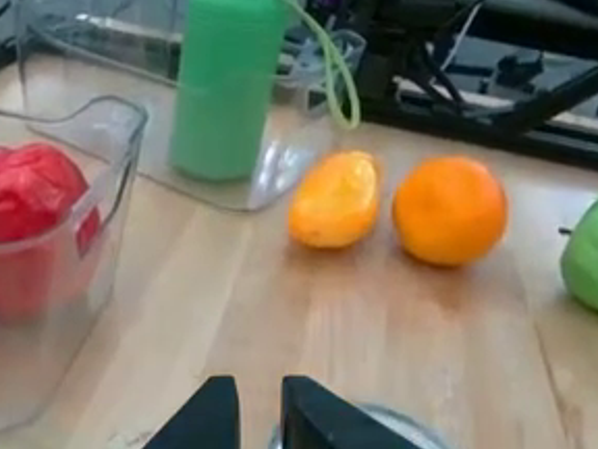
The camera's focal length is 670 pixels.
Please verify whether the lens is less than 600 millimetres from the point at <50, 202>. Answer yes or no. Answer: Yes
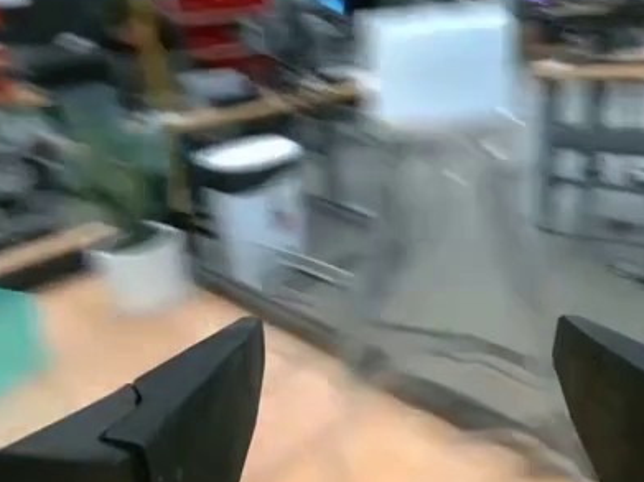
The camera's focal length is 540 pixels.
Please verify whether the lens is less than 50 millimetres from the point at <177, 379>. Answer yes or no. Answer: No
